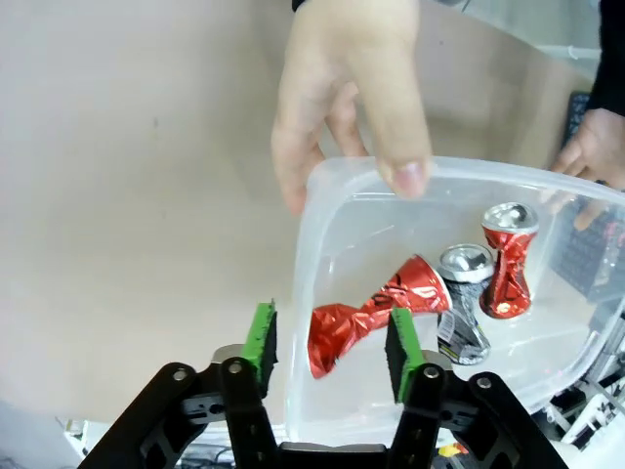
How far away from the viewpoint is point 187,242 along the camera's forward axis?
35.2cm

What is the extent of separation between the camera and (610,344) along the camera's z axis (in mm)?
1161

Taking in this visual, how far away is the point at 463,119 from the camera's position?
369 mm

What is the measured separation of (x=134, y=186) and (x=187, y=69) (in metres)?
0.123

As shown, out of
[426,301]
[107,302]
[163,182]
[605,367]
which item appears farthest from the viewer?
[605,367]

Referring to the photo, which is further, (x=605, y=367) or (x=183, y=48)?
(x=605, y=367)

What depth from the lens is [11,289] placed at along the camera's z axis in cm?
31.6

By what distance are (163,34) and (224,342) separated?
0.345 metres

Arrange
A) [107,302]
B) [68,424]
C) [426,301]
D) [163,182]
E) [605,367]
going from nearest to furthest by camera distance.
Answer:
[426,301] < [163,182] < [107,302] < [68,424] < [605,367]

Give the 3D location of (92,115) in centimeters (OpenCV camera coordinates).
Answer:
(-21.0, -11.8, 27.8)

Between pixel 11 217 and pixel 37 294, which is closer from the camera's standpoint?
pixel 11 217

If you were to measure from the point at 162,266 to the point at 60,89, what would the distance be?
0.215 m

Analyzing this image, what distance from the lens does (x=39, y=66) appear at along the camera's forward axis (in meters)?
0.241

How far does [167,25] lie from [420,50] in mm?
254

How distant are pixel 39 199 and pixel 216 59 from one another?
0.766 feet

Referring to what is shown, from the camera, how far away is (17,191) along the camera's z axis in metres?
0.280

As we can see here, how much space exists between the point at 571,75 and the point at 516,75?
12.9cm

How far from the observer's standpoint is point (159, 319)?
378mm

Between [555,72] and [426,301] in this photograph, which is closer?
[426,301]

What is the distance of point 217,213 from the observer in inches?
13.69

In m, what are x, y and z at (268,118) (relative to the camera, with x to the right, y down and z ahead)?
(-0.042, -0.115, 0.323)

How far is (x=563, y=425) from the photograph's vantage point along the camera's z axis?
1.347 m

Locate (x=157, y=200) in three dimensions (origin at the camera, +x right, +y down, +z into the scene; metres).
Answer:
(-0.153, -0.039, 0.328)
